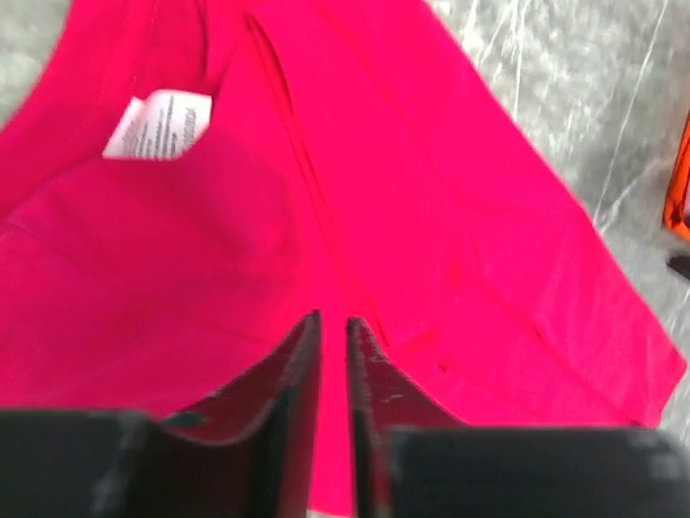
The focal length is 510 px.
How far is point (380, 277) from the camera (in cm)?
26.5
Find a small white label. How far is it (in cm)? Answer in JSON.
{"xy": [160, 126], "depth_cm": 18.9}
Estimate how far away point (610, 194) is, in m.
0.415
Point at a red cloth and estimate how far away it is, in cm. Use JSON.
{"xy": [360, 181], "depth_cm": 24.8}
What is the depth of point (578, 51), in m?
0.351
